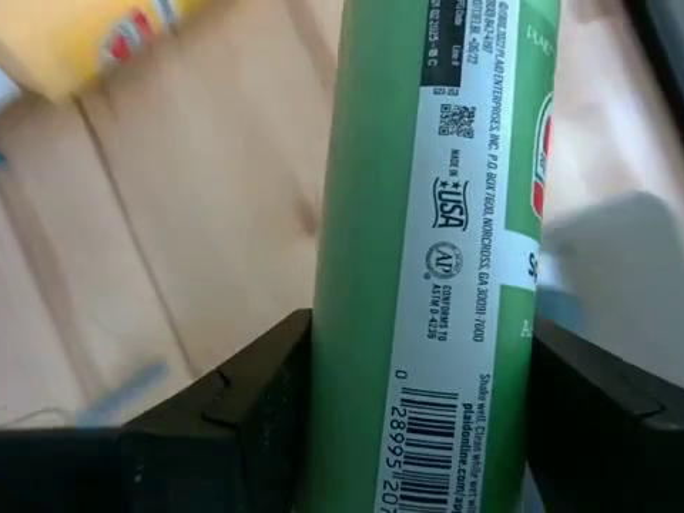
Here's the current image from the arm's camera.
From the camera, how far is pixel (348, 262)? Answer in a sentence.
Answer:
That's 8.4 cm.
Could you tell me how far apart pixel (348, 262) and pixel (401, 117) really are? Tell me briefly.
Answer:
About 2.7 cm.
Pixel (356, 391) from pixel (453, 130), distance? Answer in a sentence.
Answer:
My estimate is 4.8 cm.
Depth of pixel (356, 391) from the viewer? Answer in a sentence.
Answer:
Pixel (356, 391) sits about 8.0 cm away.
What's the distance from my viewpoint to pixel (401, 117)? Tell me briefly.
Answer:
Depth: 8.2 cm.
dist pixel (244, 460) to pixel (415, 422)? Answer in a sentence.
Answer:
That's roughly 2.8 cm.
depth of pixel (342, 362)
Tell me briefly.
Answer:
8.2 cm from the camera.
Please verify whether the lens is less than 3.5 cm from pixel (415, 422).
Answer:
No.
